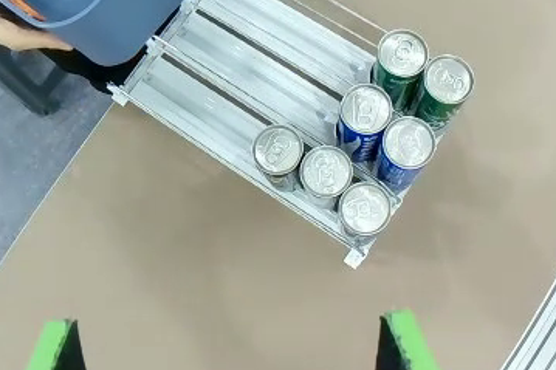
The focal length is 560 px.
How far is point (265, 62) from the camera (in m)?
0.700
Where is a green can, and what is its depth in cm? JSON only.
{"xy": [403, 51], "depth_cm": 53.4}
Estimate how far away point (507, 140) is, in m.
0.634
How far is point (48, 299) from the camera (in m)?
0.686
